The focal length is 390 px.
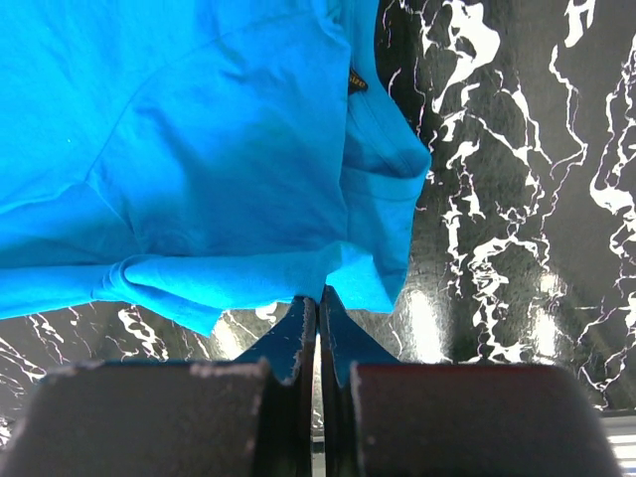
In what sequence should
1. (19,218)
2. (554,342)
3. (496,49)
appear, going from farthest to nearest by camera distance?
(554,342) → (19,218) → (496,49)

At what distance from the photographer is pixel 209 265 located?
21.9 centimetres

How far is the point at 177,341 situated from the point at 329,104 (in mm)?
264

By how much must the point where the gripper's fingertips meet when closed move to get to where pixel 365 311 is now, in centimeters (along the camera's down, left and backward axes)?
(3.7, -3.7, -17.2)

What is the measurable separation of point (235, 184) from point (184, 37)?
9.0 cm

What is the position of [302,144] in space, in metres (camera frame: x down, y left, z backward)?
(-0.060, 0.012, -0.237)

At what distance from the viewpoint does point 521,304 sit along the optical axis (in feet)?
0.994

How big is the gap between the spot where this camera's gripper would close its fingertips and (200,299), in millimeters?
100

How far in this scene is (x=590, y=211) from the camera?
255 mm

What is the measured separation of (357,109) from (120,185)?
0.169m

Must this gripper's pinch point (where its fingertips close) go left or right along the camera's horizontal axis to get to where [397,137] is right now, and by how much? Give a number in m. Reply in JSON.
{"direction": "right", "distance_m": 0.047}

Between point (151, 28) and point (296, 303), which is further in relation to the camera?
point (151, 28)

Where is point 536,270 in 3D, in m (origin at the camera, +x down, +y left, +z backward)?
(0.021, -0.158, -0.285)

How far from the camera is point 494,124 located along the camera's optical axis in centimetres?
23.1

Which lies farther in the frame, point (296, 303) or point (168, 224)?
point (168, 224)

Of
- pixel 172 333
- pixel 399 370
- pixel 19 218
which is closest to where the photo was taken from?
pixel 399 370

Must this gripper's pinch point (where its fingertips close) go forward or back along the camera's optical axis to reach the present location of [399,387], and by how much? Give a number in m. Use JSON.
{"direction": "back", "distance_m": 0.116}

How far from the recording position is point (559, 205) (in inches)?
10.04

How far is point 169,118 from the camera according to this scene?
0.789 ft

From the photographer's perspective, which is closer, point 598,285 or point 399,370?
point 399,370

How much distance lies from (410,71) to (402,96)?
0.57 inches

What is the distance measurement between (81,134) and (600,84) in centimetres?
31.2

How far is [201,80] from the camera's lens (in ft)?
0.742

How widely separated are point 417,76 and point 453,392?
0.220 m

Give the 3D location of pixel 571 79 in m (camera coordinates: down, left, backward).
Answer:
(-0.091, -0.139, -0.214)

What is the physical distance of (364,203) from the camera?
254mm

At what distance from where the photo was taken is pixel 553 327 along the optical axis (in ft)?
1.027
